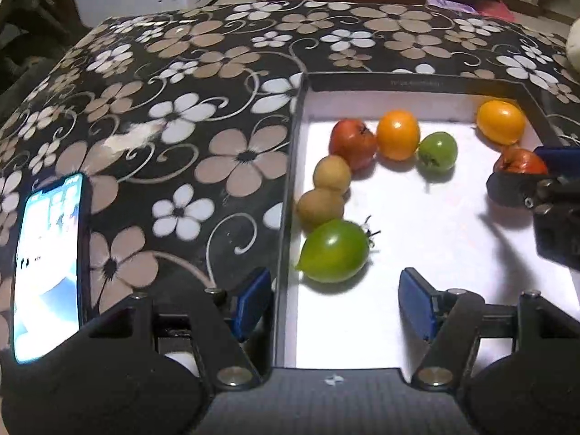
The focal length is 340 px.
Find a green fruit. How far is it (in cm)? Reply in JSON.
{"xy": [438, 147], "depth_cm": 20.8}
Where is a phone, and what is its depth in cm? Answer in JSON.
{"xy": [52, 250], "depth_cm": 17.2}
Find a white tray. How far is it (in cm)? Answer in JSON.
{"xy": [446, 231], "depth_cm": 19.6}
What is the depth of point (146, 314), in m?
0.080
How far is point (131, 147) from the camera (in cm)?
24.8
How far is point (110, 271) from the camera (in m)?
0.179
